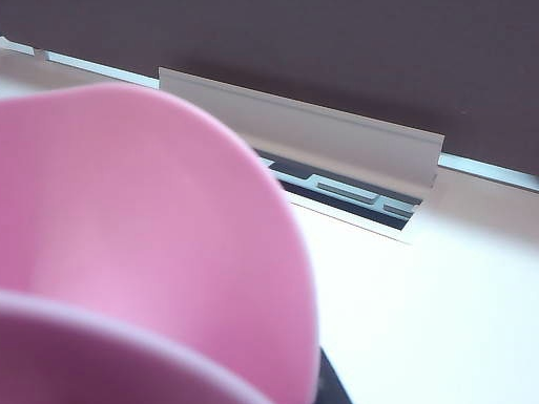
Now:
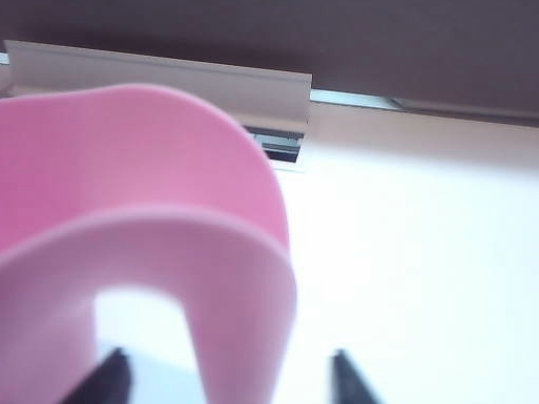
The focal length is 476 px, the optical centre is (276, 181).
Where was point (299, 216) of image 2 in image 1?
[387, 292]
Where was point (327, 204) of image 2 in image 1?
[426, 285]
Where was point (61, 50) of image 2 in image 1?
[203, 82]
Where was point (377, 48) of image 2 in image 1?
[532, 117]
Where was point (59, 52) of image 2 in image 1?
[201, 84]
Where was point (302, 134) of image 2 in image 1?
[419, 200]
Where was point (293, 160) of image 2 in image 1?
[400, 227]
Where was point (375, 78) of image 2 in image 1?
[526, 151]
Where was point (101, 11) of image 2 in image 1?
[245, 49]
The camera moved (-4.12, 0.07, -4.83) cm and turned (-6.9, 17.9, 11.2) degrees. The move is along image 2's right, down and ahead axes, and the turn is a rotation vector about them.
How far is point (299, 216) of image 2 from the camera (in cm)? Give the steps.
Same point in image 1: (387, 292)
Lens distortion: small
With the camera's turn undone = (387, 292) rotated by (6.9, -17.9, -11.2) degrees = (249, 222)
Disparity in x = 249 - 299 = -50 px
Pixels from centre = 249 - 276 = -27 px
Depth = (focal length * move right - pixels from centre * move ahead) / disparity = (476 * (-4.12) - (-27) * (-4.83)) / (-50) = (-1961.12 - 130.41) / (-50) = -2091.53 / (-50) = 41.8 cm
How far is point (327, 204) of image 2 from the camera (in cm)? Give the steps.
Same point in image 1: (426, 285)
Lens distortion: small
With the camera's turn undone = (426, 285) rotated by (6.9, -17.9, -11.2) degrees = (283, 208)
Disparity in x = 283 - 327 = -44 px
Pixels from centre = 283 - 276 = 7 px
Depth = (focal length * move right - pixels from centre * move ahead) / disparity = (476 * (-4.12) - 7 * (-4.83)) / (-44) = (-1961.12 - (-33.81)) / (-44) = -1927.31 / (-44) = 43.8 cm
